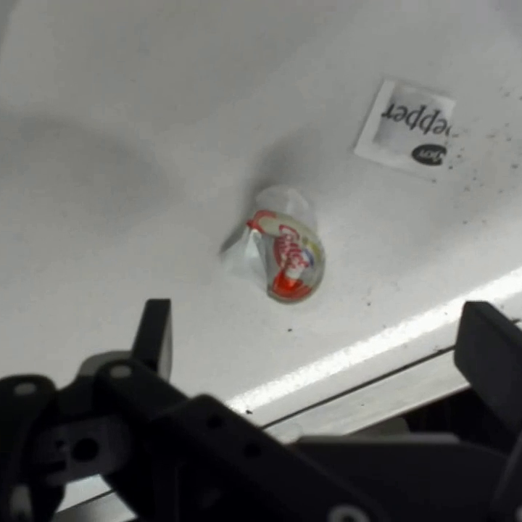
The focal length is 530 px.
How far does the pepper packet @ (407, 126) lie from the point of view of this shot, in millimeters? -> 175 millimeters
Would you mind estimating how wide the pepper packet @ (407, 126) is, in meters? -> 0.028 meters
